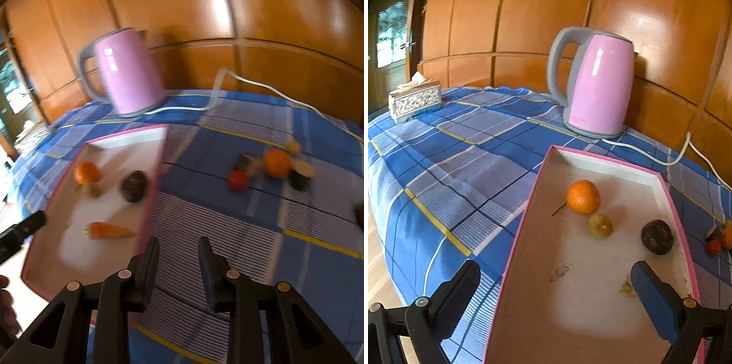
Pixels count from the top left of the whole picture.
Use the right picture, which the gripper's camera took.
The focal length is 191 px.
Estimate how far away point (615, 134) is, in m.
0.398
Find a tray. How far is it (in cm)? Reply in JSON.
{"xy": [629, 218], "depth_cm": 23.8}
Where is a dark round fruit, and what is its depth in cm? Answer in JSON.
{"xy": [656, 237], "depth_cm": 19.4}
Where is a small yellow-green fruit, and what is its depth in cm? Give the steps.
Location: (600, 226)
Edge pixels: (587, 226), (612, 226)
Size in the image = 612 - 587 = 25 px
True size ~ 2.7 cm
Depth = focal length * true size / size in the image = 191 * 2.7 / 25 = 20.6 cm
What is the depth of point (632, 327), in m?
0.142
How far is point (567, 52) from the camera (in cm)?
45.4
